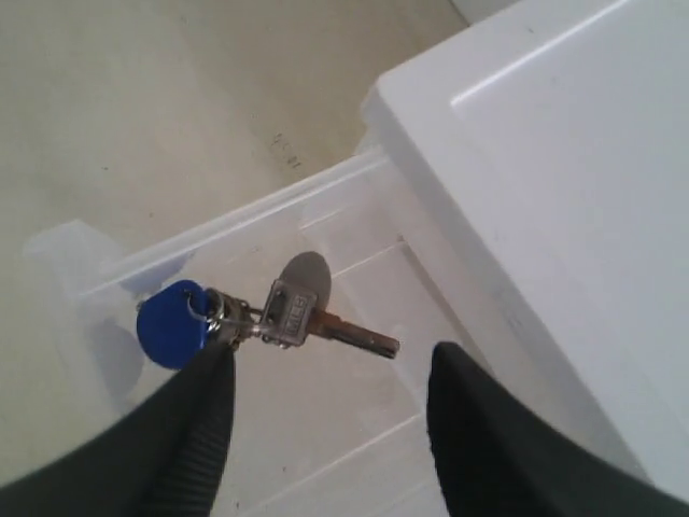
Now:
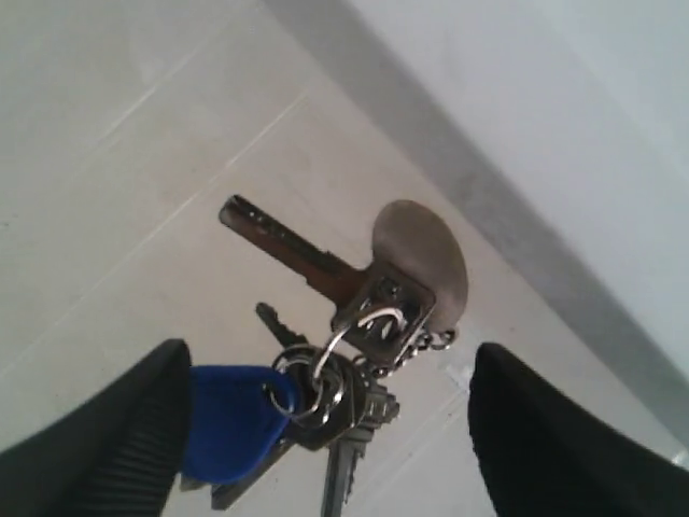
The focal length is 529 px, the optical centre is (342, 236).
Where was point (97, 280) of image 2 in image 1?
hidden
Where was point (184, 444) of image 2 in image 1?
on the gripper
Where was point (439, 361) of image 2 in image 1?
hidden
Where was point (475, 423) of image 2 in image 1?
on the gripper
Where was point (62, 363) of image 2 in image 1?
hidden
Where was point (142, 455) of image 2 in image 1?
on the gripper
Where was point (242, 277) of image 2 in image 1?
[323, 380]
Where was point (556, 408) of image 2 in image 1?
on the gripper
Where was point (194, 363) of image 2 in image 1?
on the gripper
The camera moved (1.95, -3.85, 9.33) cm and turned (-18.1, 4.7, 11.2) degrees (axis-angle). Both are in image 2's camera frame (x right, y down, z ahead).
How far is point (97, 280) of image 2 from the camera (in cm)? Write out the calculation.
In image 1: hidden, so can't triangulate
Depth by eye: about 27.8 cm
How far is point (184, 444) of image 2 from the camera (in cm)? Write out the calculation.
In image 1: it moves with the camera, so can't triangulate
Depth by eye: about 10.1 cm
